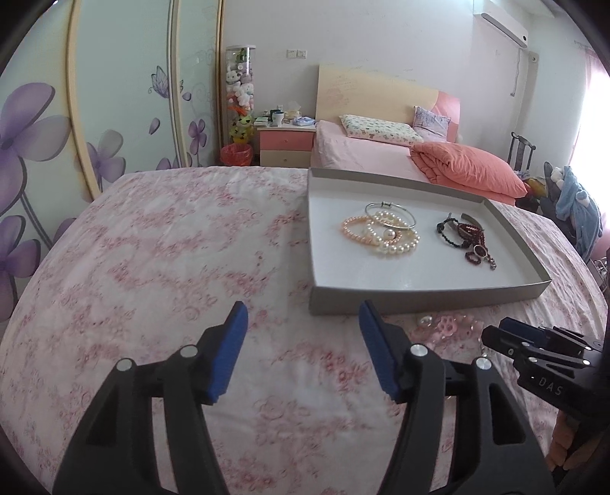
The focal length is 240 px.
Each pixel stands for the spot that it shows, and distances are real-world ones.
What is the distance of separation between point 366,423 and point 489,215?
38.3 centimetres

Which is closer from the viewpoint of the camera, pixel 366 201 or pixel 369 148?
pixel 366 201

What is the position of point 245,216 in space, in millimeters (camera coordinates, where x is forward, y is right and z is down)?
(270, -69, -38)

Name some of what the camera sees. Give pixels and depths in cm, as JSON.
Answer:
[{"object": "floral sheet", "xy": [160, 244], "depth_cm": 22.4}]

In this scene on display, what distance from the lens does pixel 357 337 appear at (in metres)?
0.166

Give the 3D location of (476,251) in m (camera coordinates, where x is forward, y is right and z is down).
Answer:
(0.242, 0.222, 0.004)

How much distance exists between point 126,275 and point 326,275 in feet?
0.660

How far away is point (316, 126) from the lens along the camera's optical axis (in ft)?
5.753

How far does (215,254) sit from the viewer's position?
0.723 ft

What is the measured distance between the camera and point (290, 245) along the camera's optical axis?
238 mm

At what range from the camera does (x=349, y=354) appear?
155 millimetres

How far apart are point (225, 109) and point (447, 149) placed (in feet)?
5.801

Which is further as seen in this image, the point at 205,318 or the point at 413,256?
the point at 413,256

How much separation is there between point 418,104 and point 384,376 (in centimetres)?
241.1

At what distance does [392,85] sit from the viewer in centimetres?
163.2

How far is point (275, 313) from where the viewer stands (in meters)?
0.178

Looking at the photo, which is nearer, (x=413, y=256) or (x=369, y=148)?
(x=413, y=256)

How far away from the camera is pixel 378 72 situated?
1.594 m
